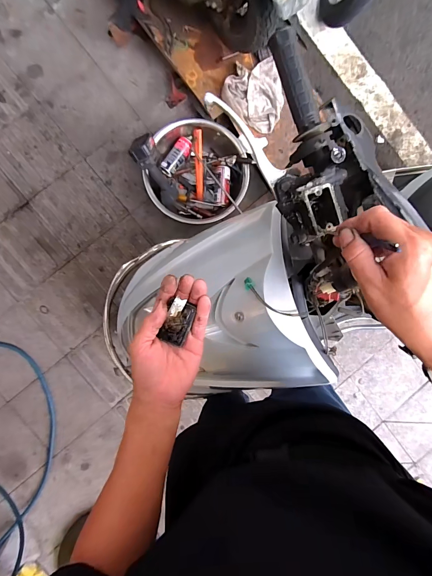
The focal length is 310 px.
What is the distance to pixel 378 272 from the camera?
0.26 metres

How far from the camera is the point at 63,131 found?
1323 mm

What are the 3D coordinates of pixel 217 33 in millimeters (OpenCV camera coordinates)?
(10, -959, 1169)

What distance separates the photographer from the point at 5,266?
4.293ft

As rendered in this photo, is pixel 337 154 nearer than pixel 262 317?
Yes

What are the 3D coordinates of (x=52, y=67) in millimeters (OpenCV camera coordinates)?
(-674, -915, 1322)

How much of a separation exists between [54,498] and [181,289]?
4.579 feet

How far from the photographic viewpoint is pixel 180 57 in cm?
119.2

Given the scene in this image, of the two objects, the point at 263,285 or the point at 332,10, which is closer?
the point at 263,285

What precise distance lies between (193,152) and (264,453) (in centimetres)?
121.2

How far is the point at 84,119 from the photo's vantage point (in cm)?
133.3

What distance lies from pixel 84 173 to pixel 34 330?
0.68 metres

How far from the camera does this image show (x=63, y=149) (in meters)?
1.32

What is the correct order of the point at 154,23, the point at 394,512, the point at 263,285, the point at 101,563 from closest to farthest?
the point at 394,512 → the point at 101,563 → the point at 263,285 → the point at 154,23

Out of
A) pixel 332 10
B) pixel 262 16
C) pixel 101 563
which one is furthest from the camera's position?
pixel 332 10

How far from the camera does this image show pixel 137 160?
1.11m

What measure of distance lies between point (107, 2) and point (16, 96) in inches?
21.33

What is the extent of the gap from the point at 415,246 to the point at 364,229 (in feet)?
0.15

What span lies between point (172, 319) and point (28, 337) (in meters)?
1.15

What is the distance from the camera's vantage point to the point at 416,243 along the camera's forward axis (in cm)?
24.1

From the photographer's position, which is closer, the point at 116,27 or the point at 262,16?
the point at 262,16

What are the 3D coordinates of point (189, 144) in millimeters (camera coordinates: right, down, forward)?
(-105, -585, 1271)

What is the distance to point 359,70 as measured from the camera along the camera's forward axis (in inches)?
54.92
